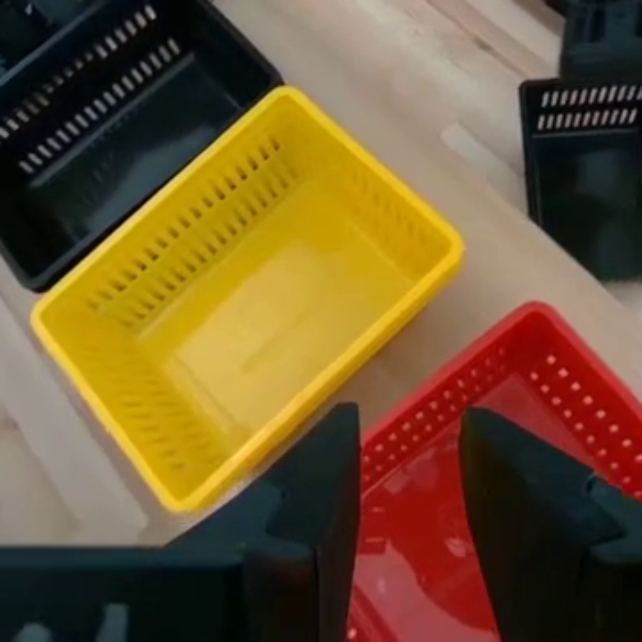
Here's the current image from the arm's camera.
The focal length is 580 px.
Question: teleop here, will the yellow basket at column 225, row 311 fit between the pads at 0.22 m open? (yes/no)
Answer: Yes.

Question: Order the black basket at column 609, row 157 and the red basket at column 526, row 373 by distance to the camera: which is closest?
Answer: The red basket.

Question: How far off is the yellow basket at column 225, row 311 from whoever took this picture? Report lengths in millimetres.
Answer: ~297 mm.

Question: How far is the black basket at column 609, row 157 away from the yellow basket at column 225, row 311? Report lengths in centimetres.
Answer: ~33 cm.

